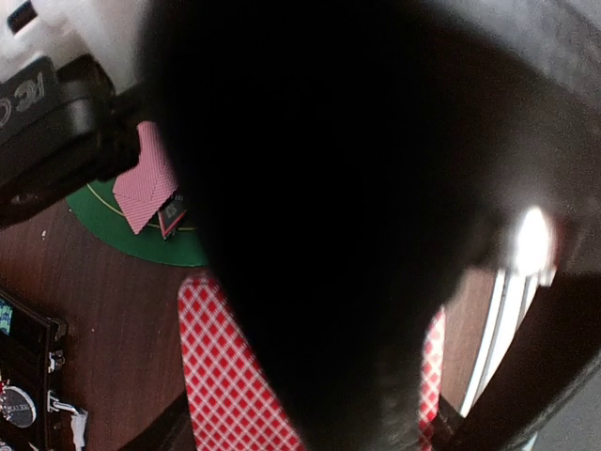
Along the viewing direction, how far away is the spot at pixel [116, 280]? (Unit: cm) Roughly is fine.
approximately 30 cm

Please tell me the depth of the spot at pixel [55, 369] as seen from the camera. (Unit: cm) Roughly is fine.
approximately 26 cm

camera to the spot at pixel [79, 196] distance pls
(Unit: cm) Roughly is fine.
approximately 30 cm

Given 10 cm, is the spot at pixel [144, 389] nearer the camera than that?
nope

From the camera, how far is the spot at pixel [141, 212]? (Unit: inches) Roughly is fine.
approximately 11 in

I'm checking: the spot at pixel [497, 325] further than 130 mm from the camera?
yep

